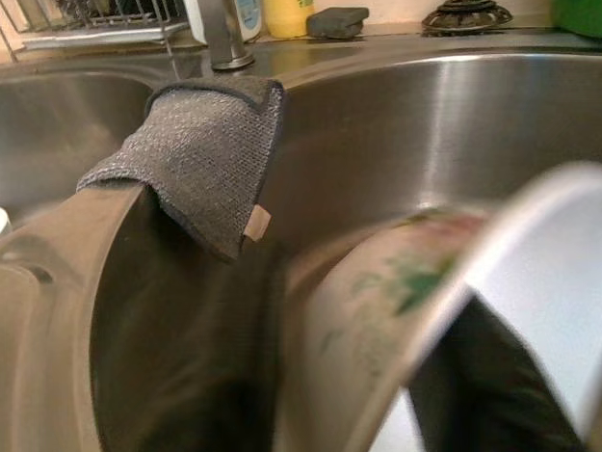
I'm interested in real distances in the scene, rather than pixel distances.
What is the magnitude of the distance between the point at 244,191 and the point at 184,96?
8.5 cm

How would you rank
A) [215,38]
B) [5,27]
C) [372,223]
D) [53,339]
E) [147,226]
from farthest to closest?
1. [5,27]
2. [372,223]
3. [215,38]
4. [147,226]
5. [53,339]

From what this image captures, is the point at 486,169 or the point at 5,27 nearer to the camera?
the point at 486,169

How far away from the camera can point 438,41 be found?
0.331 metres

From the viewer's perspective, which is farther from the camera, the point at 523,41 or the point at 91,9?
the point at 91,9

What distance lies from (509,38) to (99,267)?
1.135ft

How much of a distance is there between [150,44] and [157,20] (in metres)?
0.026

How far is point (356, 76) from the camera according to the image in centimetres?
31.3

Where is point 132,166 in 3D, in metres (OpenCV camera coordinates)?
(-0.088, -0.031, 0.202)

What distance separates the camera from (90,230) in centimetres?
16.6

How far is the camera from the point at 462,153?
0.332 meters

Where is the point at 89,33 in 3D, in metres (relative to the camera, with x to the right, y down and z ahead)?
(-0.218, -0.198, 0.393)

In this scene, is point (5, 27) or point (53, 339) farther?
point (5, 27)

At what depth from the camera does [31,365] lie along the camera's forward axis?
11.2 cm

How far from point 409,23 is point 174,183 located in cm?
30.1

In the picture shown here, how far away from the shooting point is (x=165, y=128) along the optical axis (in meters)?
0.236

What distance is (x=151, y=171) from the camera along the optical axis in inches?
7.95

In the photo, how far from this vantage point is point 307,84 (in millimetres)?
299

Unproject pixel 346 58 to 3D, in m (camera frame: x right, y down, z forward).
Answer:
(0.039, -0.144, 0.332)

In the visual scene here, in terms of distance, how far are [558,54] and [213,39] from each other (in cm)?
26.1

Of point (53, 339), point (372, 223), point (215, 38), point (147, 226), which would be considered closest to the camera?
point (53, 339)

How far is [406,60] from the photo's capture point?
316 millimetres

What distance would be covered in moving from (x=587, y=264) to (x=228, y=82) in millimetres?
241
